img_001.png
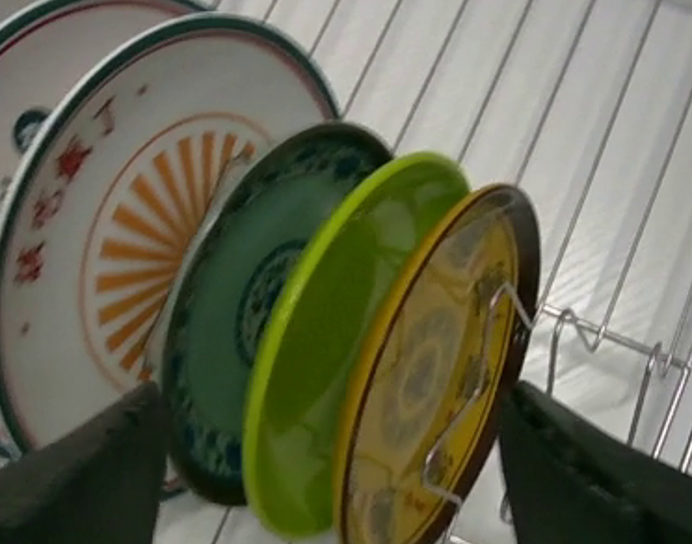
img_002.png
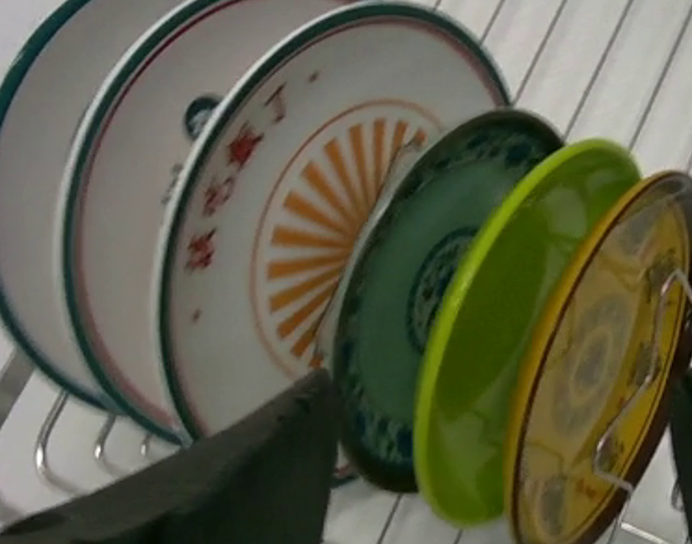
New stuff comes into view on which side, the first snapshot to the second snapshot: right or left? Left
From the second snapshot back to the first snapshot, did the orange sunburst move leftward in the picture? Yes
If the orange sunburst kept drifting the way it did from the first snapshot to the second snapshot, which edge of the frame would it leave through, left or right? Right
